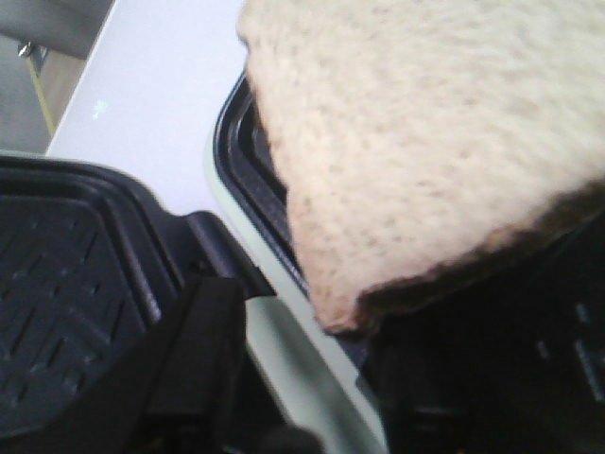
The distance from the camera to the spot at pixel <92, 166> is 0.190 m.
The depth of the spot at pixel <191, 78> is 0.341 m.
Relative to the camera, the spot at pixel <107, 438> sits at a depth of 0.065 m.
